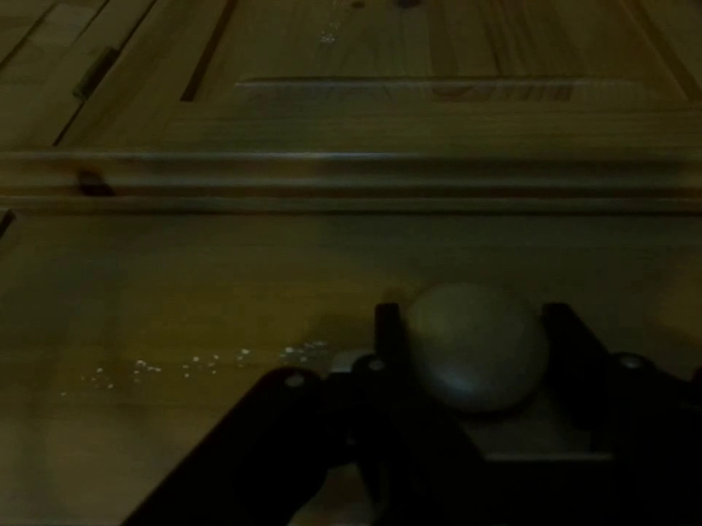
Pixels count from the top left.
The straight-line distance between the door panel at [433, 121] and the round pale knob at [476, 348] is 0.150 m.
From the lens, the door panel at [433, 121] is about 0.274 m away.
The distance from the camera to the point at [317, 218] is 0.231 m.
